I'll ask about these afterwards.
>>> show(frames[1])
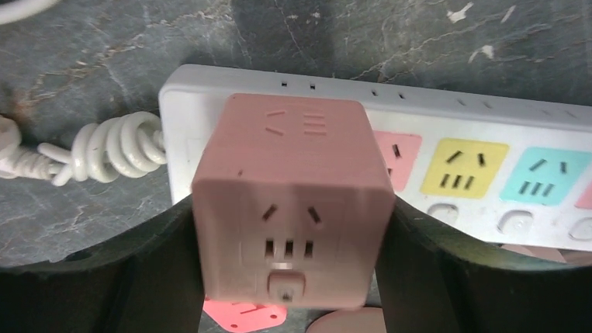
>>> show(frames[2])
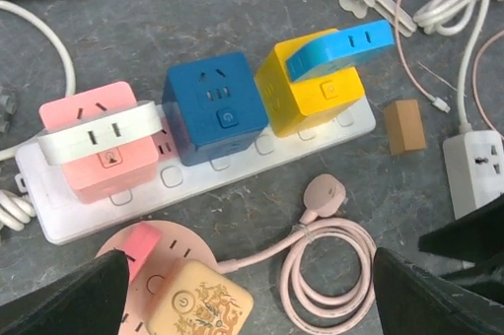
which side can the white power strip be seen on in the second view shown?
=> Left
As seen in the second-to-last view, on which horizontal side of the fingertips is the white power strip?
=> Right
